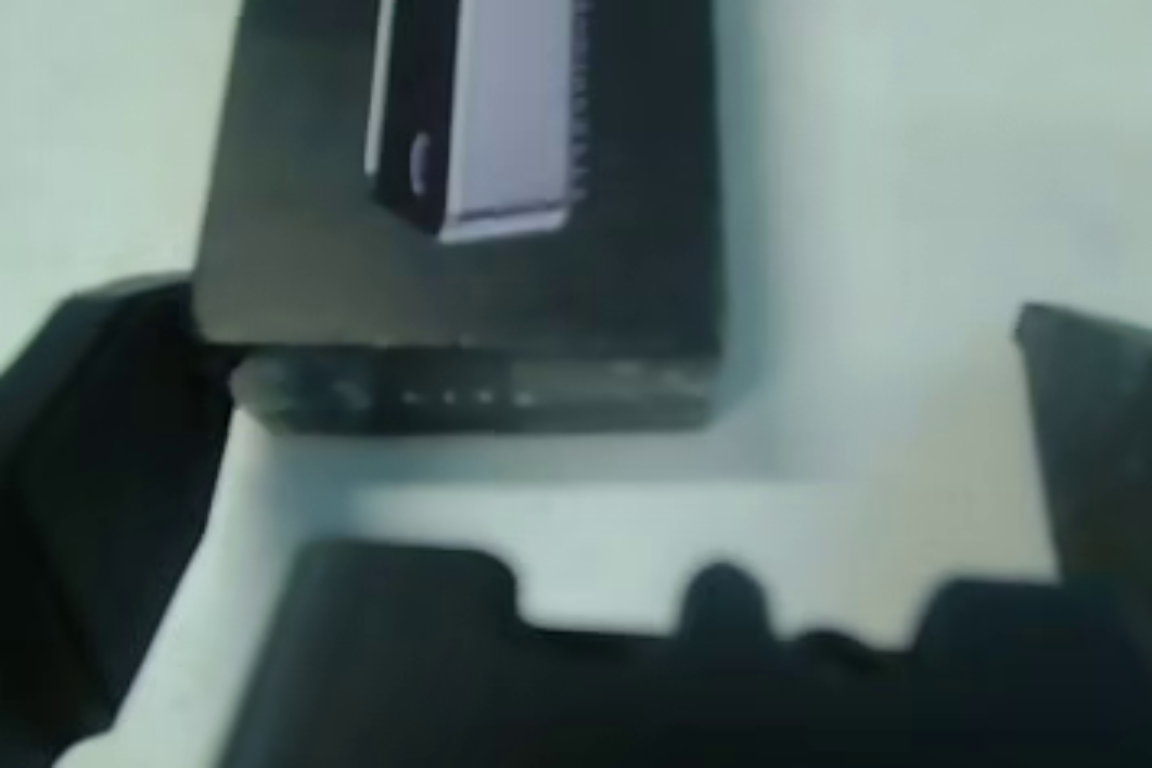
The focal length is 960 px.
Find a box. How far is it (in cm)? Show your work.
Pixel: (466, 232)
Opposite edges: (242, 26), (711, 26)
Apparent size = 711 − 242 = 469 px
Actual size ≈ 5.4 cm
Depth = focal length × actual size ÷ apparent size = 960 × 5.4 ÷ 469 = 11.1 cm
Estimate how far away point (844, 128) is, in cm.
13.2
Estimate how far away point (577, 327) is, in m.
0.099
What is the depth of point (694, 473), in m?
0.116
